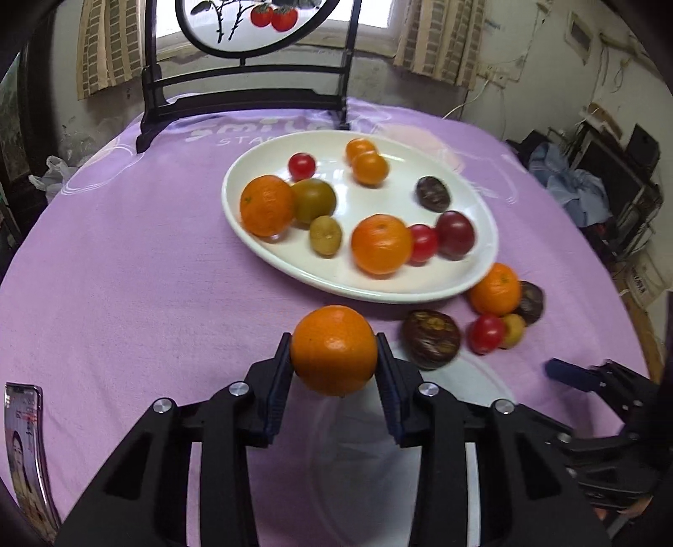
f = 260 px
From the camera's viewpoint, the closer of pixel 505,317 and pixel 178,173 is pixel 505,317.
Of pixel 134,330 and pixel 504,108, the more distant from the viewpoint is pixel 504,108.
Relative to the camera, pixel 316,77 sits at a depth of 31 inches.
The camera sees pixel 412,228 at a depth of 7 inches.
